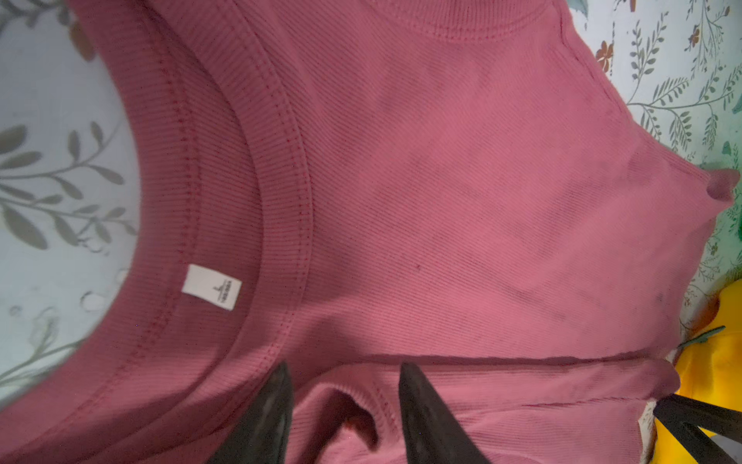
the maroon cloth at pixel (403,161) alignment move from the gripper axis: Right: 21 mm, up: 62 mm
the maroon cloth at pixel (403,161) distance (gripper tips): 82 mm
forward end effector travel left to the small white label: 11 mm
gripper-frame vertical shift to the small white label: Up: 31 mm
